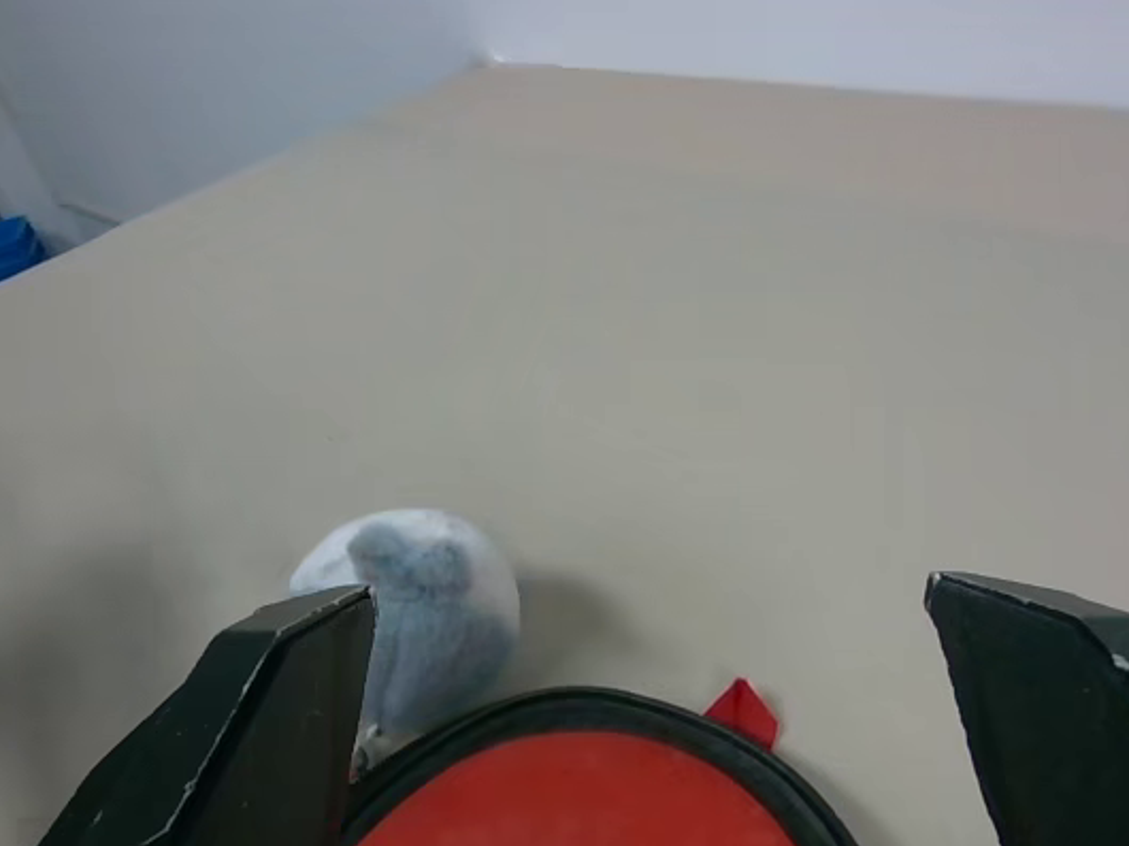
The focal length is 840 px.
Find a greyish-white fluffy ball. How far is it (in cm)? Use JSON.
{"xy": [446, 597], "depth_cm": 25.0}
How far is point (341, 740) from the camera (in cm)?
8.8
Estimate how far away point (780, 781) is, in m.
0.231
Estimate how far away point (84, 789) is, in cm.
6.2
